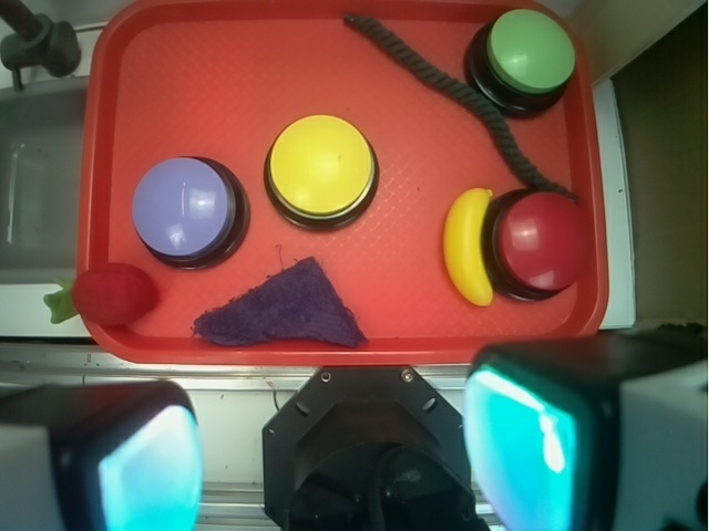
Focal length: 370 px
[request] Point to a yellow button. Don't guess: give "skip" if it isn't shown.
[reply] (x=322, y=166)
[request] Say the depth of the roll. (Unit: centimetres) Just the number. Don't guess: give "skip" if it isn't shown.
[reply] skip
